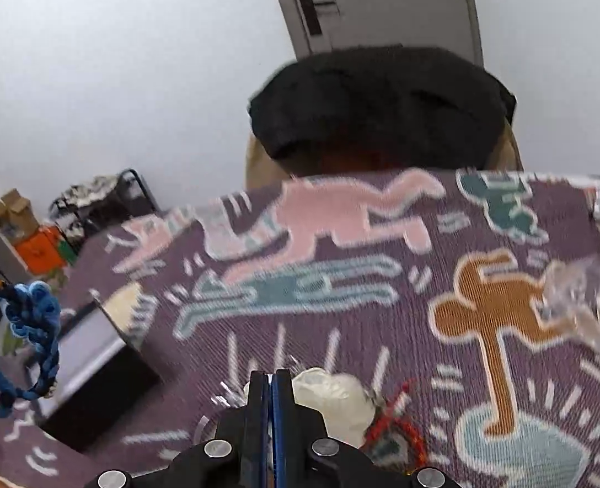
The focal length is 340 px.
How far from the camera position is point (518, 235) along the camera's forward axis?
0.331 metres

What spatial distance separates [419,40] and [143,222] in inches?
58.57

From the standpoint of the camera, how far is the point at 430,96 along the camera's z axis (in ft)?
1.691

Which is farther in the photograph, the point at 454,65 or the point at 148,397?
the point at 454,65

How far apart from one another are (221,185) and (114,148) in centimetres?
67.6

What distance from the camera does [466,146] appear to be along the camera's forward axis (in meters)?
0.496

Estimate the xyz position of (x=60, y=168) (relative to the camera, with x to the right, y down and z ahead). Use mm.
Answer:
(-1506, -553, 1758)

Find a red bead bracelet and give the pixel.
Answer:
[399,422]

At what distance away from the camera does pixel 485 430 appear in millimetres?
188

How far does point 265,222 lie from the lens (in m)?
0.440

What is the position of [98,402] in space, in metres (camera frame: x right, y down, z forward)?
(-0.173, 0.133, 0.233)

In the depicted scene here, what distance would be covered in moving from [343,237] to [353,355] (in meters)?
0.160

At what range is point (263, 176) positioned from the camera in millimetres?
629

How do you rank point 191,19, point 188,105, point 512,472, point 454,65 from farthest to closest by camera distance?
point 188,105 > point 191,19 > point 454,65 > point 512,472

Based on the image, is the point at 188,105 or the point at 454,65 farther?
the point at 188,105

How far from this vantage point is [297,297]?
33.2 centimetres

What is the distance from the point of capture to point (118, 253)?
1.572 ft

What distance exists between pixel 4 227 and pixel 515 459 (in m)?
2.941
